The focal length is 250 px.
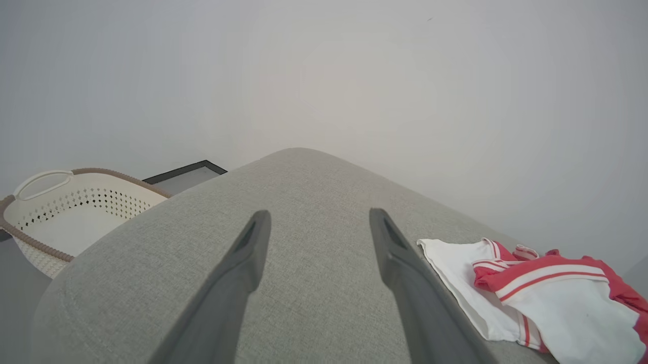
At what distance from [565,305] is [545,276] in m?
0.032

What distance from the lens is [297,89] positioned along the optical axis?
734 mm

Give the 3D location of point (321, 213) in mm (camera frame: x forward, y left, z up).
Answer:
(312, 1, -50)

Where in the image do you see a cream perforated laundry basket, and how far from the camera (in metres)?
[100,199], 0.610 metres

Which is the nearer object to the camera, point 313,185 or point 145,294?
point 145,294

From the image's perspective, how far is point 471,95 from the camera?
0.556 meters

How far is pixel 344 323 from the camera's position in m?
0.205

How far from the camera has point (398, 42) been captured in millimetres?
593

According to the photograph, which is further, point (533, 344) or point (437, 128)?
point (437, 128)

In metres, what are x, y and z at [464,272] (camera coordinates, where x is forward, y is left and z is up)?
(0.281, -0.164, -0.114)

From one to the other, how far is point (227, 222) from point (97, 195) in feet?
1.896

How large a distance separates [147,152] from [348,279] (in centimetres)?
85.4

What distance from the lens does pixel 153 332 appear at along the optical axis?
0.175 m

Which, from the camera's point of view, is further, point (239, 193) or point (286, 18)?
point (286, 18)

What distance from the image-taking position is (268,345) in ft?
0.598

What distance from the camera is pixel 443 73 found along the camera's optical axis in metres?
0.570

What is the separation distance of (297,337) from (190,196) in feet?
0.677

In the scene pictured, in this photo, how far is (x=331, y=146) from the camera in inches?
29.91
